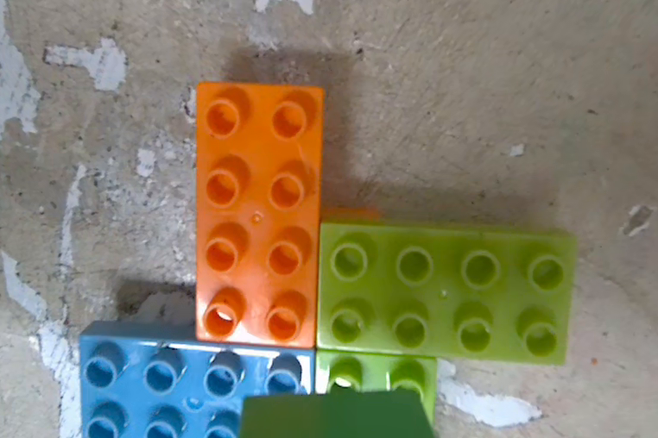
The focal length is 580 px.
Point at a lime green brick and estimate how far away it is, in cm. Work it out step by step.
Pixel: (436, 290)
Endpoints: (319, 283), (571, 299)
Size in the image = sqrt((571 - 319)**2 + (299 - 283)**2) = 253 px
Actual size ~ 6.3 cm
Distance from the camera = focal length * actual size / size in the image = 580 * 6.3 / 253 = 14.4 cm
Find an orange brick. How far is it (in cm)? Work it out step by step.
Pixel: (257, 122)
Endpoints: (254, 343), (260, 84)
Size in the image = sqrt((260 - 254)**2 + (343 - 84)**2) = 259 px
Actual size ~ 6.2 cm
Distance from the camera = focal length * actual size / size in the image = 580 * 6.2 / 259 = 13.9 cm
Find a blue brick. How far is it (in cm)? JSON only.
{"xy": [166, 387], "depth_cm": 15.4}
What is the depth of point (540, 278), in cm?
14.5
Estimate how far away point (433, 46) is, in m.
0.16
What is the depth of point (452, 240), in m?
0.15
